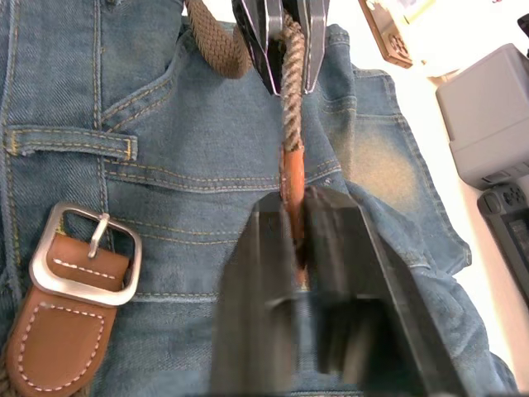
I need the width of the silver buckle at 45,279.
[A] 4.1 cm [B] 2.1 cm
[A]
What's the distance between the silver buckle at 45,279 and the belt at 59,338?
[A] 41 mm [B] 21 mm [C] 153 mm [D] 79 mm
[B]
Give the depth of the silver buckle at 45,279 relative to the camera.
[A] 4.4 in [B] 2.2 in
[A]
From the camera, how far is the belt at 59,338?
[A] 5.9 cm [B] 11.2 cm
[B]
